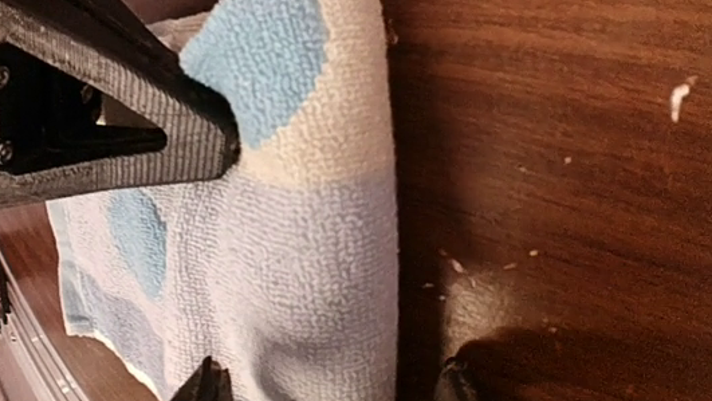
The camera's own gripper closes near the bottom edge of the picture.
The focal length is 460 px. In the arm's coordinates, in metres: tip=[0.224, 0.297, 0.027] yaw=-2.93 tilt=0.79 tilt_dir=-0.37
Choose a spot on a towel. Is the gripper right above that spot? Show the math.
Towel: at (262, 268)
Where the gripper would land: (331, 383)
Gap right in the image ≈ -0.012 m
Gap up in the image ≈ 0.027 m
Image right, in the arm's axes = (cos(yaw), sin(yaw)) = (cos(-2.93), sin(-2.93)) = (-0.978, -0.210)
Image up, in the arm's axes = (-sin(yaw), cos(yaw)) = (0.210, -0.978)
Move = gap right × image right + gap up × image up = -0.012 × (-0.978, -0.210) + 0.027 × (0.210, -0.978) = (0.017, -0.024) m
New position = tip + move = (0.224, 0.297) + (0.017, -0.024) = (0.241, 0.273) m
Length of the move = √(0.017² + (-0.024)²) = 0.029 m
Lined up (within 0.02 m)? 0.029 ≥ 0.02, so no
